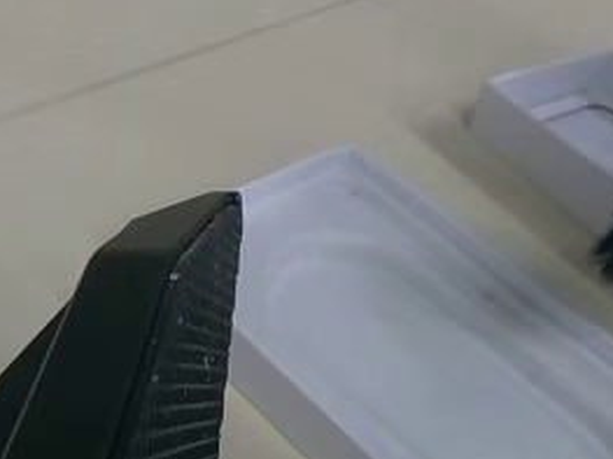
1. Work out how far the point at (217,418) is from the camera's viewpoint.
90mm
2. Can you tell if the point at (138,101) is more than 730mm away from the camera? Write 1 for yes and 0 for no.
0
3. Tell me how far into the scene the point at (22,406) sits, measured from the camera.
69mm
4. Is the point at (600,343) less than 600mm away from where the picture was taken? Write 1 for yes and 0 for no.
1
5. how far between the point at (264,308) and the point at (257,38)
156mm
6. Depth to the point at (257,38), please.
384mm
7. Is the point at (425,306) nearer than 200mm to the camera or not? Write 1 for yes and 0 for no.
0
